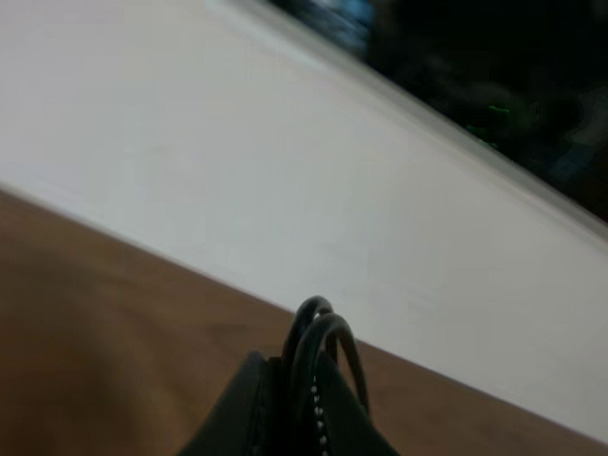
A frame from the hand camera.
The camera sees point (162,257) at a depth of 62.3 cm.
Point (66,28) is at a depth of 44.4 cm.
Relative to the camera, point (48,165) is deeper than point (20,376) by 13.3 cm.
For point (449,356) versus point (506,207), the deeper object is point (449,356).
